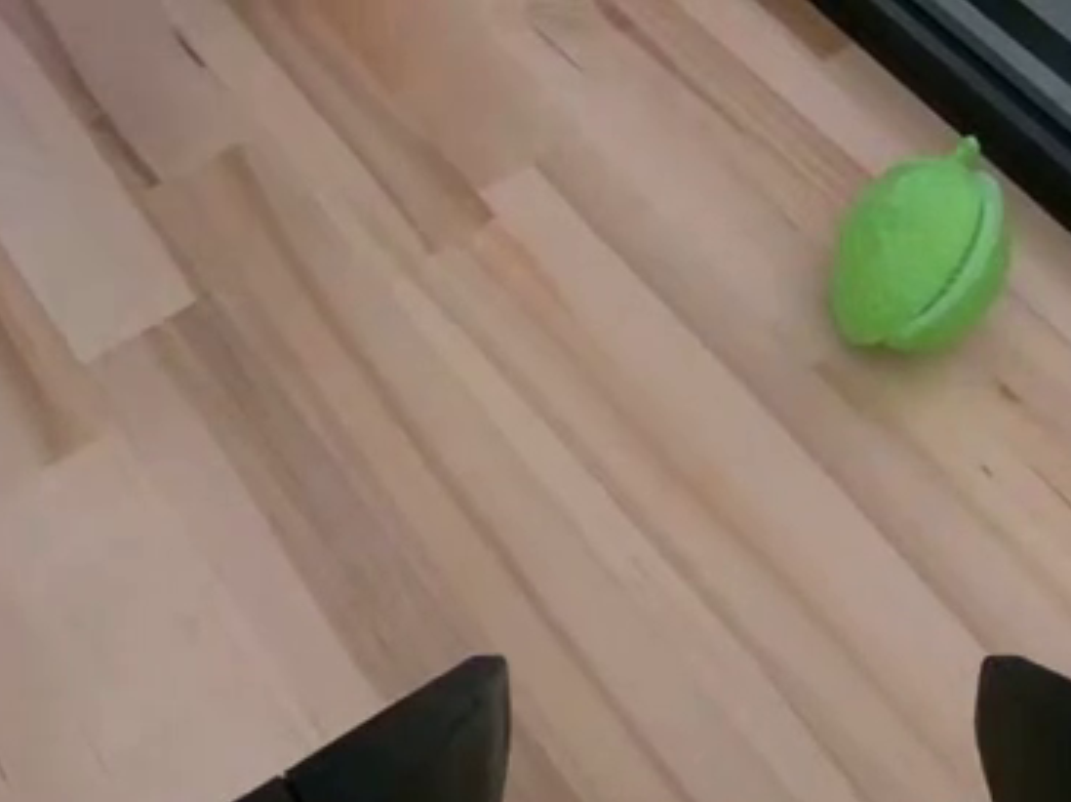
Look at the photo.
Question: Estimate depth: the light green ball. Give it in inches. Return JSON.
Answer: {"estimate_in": 11.0}

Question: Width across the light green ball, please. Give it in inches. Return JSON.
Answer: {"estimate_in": 2.2}

